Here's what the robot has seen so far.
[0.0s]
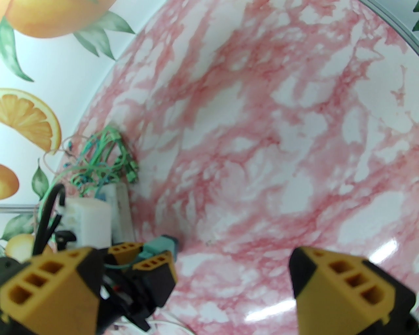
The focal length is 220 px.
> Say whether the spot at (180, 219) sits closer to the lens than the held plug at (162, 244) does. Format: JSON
{"value": false}
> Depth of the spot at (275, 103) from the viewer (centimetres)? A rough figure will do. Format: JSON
{"value_cm": 22}
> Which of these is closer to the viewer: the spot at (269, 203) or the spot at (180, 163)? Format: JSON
{"value": "spot at (269, 203)"}
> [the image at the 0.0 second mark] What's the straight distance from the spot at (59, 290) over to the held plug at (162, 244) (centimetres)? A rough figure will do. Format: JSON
{"value_cm": 20}
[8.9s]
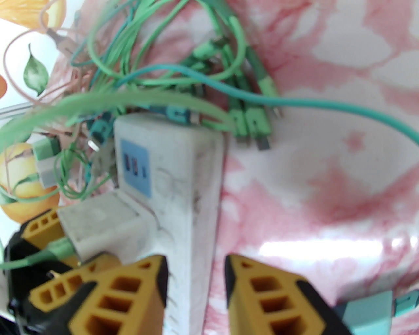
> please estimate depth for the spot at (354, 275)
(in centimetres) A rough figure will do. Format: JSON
{"value_cm": 8}
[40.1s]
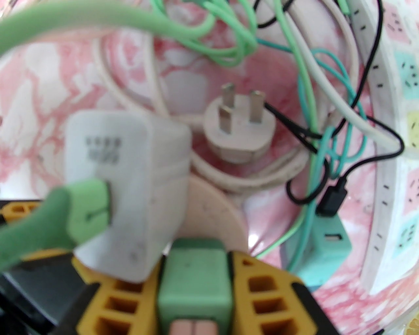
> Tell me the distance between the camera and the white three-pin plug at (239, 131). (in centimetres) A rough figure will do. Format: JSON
{"value_cm": 10}
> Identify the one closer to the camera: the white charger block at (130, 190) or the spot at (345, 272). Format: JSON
{"value": "white charger block at (130, 190)"}
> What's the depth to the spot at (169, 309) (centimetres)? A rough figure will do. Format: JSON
{"value_cm": 5}
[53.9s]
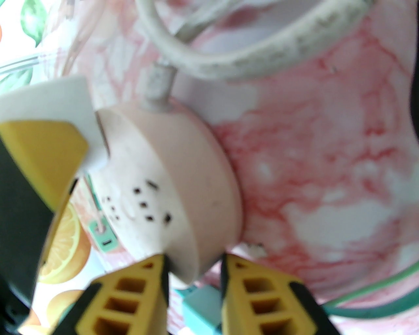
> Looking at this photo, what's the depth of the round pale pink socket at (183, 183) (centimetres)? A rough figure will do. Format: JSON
{"value_cm": 7}
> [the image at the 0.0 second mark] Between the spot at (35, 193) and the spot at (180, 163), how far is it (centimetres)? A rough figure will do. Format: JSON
{"value_cm": 77}
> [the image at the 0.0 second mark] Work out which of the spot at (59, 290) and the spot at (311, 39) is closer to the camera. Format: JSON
{"value": "spot at (59, 290)"}
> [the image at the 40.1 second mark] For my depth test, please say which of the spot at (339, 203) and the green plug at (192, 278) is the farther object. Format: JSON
{"value": "spot at (339, 203)"}
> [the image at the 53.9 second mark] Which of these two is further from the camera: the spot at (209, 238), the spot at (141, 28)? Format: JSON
{"value": "spot at (141, 28)"}
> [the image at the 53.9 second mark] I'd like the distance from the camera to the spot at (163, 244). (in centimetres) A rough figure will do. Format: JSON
{"value_cm": 9}
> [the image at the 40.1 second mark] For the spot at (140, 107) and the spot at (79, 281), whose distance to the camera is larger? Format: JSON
{"value": "spot at (140, 107)"}
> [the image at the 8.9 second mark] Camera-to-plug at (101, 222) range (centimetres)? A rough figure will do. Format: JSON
{"value_cm": 13}
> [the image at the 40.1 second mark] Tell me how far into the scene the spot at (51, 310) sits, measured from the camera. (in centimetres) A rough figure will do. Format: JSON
{"value_cm": 6}
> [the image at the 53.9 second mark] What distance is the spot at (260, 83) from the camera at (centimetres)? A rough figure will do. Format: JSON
{"value_cm": 7}
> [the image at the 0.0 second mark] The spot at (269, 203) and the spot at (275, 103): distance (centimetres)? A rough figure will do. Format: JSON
{"value_cm": 11}
